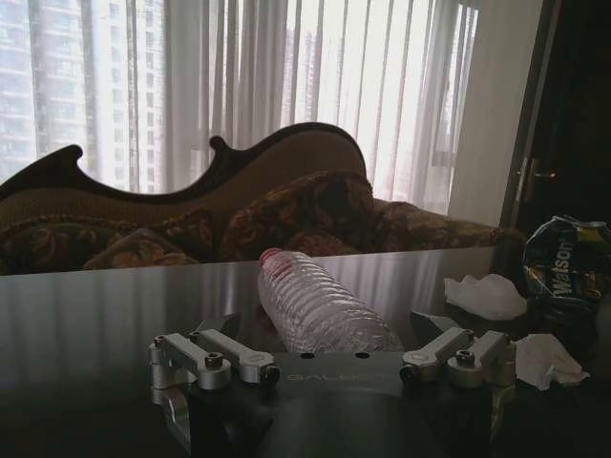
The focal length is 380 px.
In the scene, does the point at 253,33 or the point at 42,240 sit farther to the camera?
the point at 253,33

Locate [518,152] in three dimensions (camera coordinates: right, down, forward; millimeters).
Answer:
(1166, -450, 2051)

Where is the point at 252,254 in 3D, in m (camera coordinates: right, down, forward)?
(-0.210, 0.079, 1.468)

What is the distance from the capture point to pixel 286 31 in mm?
2281

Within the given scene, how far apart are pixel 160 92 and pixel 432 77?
1970mm

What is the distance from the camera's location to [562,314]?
0.409m

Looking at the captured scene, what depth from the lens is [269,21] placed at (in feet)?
7.282

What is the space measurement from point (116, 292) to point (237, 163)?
1404mm

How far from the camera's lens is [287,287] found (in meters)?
0.285

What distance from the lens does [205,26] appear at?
2.055 meters

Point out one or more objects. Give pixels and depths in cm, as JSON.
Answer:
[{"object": "bottle", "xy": [315, 307], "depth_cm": 24.4}, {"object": "crumpled can", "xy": [558, 262], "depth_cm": 43.6}, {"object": "paper wads", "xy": [488, 297], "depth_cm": 37.7}]

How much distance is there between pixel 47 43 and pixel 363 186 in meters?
1.626

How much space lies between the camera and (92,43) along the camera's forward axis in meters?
1.834

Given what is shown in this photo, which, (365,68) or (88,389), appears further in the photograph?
(365,68)

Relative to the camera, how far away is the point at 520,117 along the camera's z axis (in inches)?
80.06

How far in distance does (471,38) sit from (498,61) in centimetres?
94.2

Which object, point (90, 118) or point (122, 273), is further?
point (90, 118)

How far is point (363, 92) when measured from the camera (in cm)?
259.5
